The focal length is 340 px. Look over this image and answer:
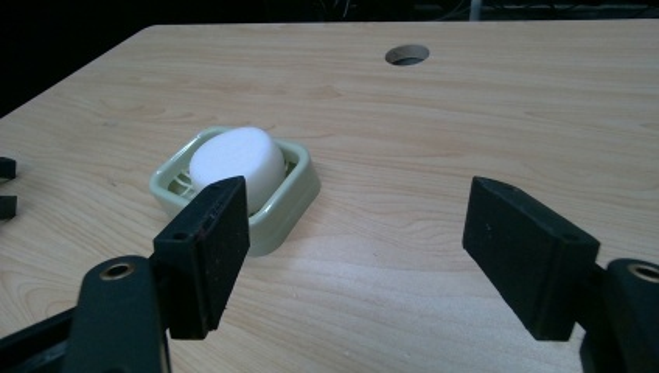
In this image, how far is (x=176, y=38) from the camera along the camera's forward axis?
0.573 meters

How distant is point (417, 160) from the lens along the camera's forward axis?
10.60 inches

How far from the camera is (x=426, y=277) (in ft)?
0.667

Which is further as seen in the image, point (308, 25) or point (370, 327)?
point (308, 25)

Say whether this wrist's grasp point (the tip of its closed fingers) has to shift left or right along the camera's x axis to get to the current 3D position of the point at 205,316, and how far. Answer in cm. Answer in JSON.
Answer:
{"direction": "left", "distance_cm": 3.5}

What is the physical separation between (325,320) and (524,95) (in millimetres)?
256

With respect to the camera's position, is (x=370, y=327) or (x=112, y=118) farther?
(x=112, y=118)

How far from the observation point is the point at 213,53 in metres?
0.497

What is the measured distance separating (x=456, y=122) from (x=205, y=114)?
0.270 m

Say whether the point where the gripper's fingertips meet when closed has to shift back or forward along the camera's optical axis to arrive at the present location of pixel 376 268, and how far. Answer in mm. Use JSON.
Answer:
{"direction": "forward", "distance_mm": 101}

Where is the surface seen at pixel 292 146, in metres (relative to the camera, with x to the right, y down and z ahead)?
(-0.028, -0.030, 0.260)

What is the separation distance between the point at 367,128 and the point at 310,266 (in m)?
0.144

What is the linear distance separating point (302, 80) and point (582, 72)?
275 mm

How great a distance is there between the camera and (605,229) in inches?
7.91

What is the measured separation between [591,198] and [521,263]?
0.614ft

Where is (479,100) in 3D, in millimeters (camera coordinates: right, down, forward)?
(136, -78, 305)

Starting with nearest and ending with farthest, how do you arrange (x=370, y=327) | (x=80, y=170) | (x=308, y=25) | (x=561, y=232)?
(x=561, y=232) → (x=370, y=327) → (x=80, y=170) → (x=308, y=25)

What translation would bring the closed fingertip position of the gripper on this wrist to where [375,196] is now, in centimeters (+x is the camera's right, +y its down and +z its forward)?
(2.6, 0.1, 14.1)

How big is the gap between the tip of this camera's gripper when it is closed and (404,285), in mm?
111

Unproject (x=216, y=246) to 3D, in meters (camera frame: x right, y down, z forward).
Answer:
(-0.026, 0.014, 0.077)

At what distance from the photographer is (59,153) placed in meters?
0.398

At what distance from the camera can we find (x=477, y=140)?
271mm

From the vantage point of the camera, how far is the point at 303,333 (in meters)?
0.196

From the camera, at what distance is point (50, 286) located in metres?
0.258

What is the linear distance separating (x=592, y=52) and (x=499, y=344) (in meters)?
0.303

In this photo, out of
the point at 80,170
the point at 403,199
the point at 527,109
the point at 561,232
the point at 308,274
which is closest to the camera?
the point at 561,232

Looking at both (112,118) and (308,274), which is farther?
(112,118)
